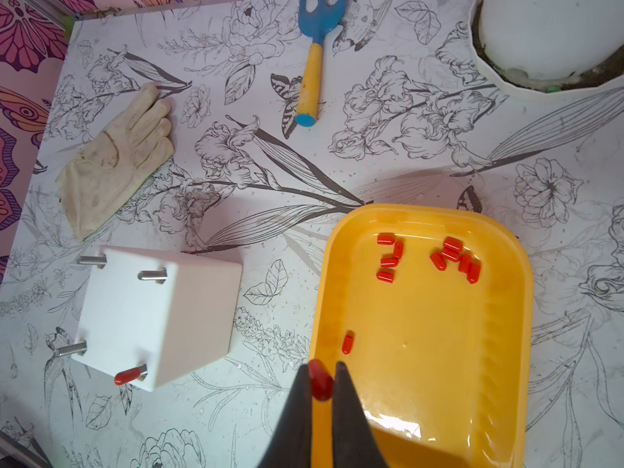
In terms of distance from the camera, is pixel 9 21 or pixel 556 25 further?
pixel 9 21

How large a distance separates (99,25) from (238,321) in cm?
59.6

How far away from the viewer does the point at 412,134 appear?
299 mm

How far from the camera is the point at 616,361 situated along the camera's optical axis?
0.22 metres

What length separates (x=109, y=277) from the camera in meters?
0.27

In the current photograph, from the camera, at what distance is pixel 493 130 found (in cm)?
27.3

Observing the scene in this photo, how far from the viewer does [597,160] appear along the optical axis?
9.50 inches

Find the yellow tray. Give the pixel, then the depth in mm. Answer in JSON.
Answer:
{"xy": [439, 365], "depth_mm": 261}

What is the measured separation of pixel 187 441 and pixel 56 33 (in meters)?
0.78

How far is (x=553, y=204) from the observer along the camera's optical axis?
248mm

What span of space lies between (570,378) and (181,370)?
0.36 metres

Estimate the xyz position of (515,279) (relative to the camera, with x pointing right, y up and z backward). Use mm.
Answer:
(164, -34, -207)

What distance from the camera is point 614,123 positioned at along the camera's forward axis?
0.24 m

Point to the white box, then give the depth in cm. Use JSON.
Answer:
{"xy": [163, 316], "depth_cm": 24.2}

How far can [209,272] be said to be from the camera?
287 millimetres

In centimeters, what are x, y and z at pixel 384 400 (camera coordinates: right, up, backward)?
(7.5, -16.0, -27.4)

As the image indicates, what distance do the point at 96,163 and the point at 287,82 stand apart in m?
0.35

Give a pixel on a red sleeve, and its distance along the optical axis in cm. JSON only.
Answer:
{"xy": [319, 386], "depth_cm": 9.0}

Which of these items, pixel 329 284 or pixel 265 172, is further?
pixel 265 172

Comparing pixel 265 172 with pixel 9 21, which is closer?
pixel 265 172
